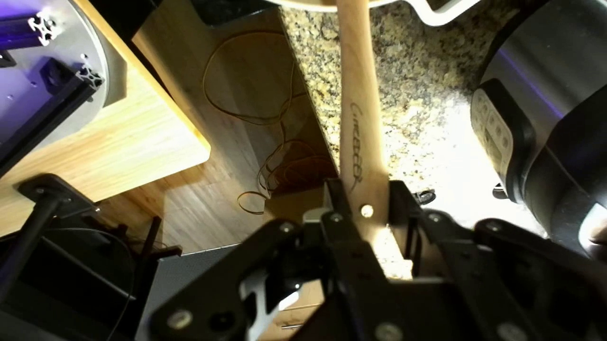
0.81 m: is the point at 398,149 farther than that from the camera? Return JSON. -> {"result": false}
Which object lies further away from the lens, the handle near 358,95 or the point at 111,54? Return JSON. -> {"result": "point at 111,54"}
